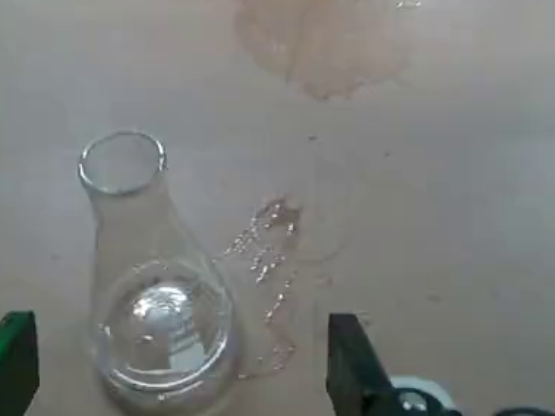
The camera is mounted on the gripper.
Shift needed to aim at the conical flask at (164, 339), excluding any forward motion?
Answer: 2.2 cm to the left / 8.8 cm down.
How far does the hand have to reach forward to get level with the conical flask at (164, 339)?
Answer: 16.1 cm.
